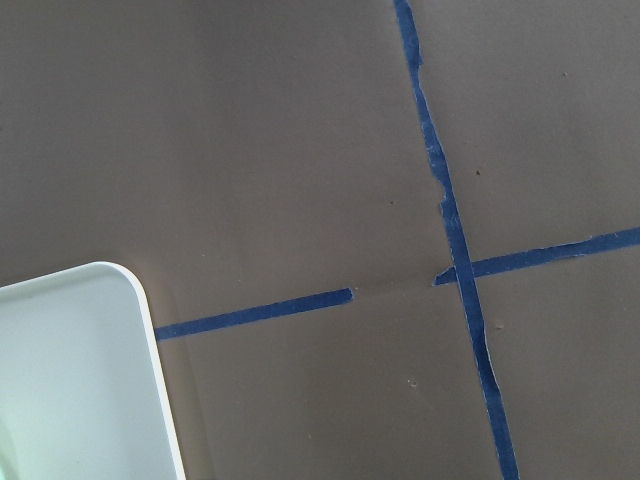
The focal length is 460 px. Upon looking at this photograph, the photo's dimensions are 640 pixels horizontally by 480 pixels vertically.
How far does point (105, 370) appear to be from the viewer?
13.84 inches

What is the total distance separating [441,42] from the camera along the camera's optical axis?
0.951ft

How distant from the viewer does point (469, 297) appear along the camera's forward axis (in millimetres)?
288

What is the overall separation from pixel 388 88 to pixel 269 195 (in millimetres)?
106

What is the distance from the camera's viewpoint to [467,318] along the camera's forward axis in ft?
0.945

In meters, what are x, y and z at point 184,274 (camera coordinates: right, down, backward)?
(-0.099, 0.026, -0.336)

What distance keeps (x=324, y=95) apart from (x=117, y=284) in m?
0.206

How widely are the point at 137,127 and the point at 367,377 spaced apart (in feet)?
0.802

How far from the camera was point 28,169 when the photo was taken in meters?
0.369

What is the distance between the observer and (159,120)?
33.9cm

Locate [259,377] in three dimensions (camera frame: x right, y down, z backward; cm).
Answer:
(-4.3, 9.7, -32.3)

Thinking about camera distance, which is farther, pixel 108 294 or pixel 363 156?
pixel 108 294

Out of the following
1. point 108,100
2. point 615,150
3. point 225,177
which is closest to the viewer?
point 615,150

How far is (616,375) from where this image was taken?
10.58 inches

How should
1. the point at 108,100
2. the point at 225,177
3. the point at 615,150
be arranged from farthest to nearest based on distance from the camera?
the point at 108,100 > the point at 225,177 > the point at 615,150

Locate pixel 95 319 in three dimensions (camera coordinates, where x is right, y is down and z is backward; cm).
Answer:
(-17.3, 6.2, -35.3)

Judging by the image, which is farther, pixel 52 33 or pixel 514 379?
pixel 52 33

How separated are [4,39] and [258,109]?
233 mm

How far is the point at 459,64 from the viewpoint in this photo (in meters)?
0.287

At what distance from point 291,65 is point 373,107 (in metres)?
0.064

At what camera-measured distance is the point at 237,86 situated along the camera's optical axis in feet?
1.062

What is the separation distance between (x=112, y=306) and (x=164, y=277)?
0.162 ft

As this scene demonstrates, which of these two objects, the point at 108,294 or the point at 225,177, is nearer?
the point at 225,177
